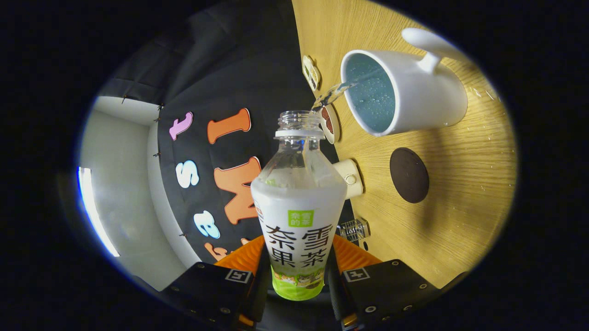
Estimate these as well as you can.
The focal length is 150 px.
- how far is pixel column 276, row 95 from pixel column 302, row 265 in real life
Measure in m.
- Around 0.823 meters, point to point.
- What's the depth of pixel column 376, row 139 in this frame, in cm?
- About 26.2 centimeters from the camera.
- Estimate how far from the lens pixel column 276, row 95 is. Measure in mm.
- Roughly 698 millimeters from the viewpoint.
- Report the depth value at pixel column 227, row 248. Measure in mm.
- Its depth is about 800 millimeters.
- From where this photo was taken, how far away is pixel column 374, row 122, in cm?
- About 9.8 centimeters from the camera.
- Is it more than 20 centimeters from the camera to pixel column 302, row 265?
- nope
